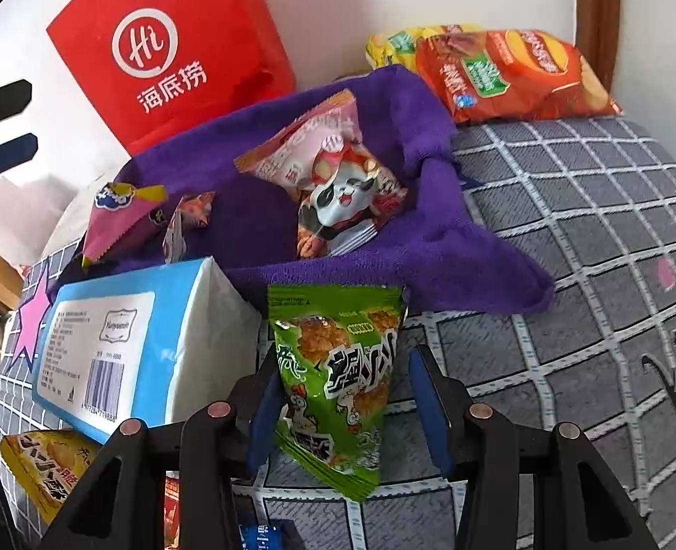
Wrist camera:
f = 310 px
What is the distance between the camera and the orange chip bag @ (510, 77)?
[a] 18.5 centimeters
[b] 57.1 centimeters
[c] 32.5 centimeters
a
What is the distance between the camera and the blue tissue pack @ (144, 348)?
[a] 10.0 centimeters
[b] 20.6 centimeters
a
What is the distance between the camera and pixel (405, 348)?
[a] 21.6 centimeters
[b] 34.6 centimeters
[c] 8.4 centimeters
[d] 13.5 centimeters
d
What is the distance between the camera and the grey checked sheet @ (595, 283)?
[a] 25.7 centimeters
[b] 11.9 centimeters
b
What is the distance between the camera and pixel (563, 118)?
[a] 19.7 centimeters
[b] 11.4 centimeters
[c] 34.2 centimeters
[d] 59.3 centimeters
a
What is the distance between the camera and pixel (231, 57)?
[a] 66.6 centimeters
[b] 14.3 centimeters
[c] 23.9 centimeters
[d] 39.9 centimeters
c
